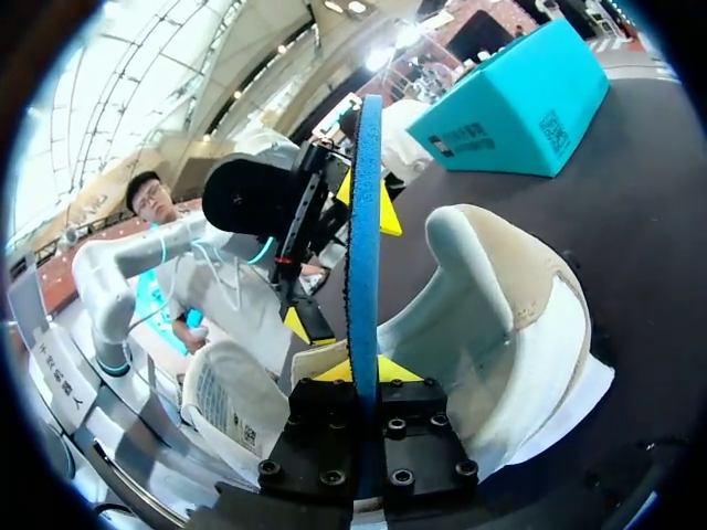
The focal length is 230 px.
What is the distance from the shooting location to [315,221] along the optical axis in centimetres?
19.7

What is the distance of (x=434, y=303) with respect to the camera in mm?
102

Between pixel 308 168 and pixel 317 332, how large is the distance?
4.66 inches

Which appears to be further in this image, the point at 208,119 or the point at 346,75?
the point at 346,75

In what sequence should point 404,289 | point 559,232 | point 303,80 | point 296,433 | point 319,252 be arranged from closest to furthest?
point 296,433 < point 559,232 < point 404,289 < point 319,252 < point 303,80

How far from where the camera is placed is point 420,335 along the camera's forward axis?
0.371 feet

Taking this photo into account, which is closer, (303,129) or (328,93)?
(328,93)

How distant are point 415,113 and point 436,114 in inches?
29.41

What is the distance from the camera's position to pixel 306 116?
535.4 centimetres

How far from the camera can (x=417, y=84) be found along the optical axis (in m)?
3.401

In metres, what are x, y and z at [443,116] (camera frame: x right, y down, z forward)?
(0.113, -0.235, 0.282)

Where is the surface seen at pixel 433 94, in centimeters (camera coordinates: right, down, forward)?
(121.8, -335.5, 333.5)

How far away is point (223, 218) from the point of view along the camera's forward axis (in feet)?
0.534

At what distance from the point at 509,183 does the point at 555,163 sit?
0.084 m

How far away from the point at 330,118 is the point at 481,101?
6.643 metres

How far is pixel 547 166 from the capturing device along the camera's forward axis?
0.182 m

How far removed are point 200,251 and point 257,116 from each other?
648.8 centimetres

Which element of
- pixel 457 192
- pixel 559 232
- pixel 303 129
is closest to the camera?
pixel 559 232

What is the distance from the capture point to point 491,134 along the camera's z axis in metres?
0.228

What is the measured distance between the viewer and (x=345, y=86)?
4.835m

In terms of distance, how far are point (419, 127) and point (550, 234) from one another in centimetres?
34.8

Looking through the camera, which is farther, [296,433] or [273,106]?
[273,106]

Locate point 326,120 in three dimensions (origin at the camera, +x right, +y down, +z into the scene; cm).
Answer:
(-117.7, -416.4, 537.5)
